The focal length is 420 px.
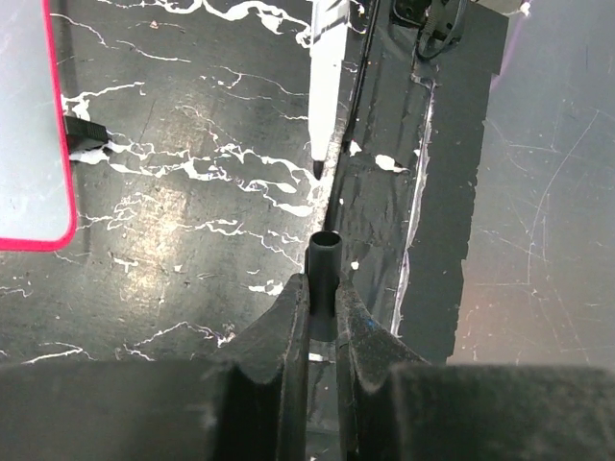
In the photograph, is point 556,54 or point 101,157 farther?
point 556,54

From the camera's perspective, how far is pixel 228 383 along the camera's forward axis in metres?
0.034

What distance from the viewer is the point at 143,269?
11.68 inches

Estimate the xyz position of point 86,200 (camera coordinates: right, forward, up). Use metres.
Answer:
(-0.153, 0.297, 0.021)

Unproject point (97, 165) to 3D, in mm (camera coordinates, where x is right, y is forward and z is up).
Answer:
(-148, 301, 46)

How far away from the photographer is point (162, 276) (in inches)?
11.75

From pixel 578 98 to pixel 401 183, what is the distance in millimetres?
217

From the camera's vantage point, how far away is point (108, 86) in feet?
1.018

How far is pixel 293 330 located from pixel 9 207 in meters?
0.207

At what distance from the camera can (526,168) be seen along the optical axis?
0.371m

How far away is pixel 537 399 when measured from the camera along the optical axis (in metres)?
0.031

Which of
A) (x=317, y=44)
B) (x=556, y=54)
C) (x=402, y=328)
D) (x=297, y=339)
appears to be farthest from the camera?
(x=556, y=54)

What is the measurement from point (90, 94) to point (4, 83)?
67 mm

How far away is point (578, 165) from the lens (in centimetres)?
38.3

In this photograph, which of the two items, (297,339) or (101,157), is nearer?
(297,339)

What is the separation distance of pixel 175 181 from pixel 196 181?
15 millimetres

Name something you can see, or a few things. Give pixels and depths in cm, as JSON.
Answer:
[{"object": "small black cap", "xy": [323, 252], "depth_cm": 13.2}]

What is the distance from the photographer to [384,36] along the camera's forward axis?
0.363m
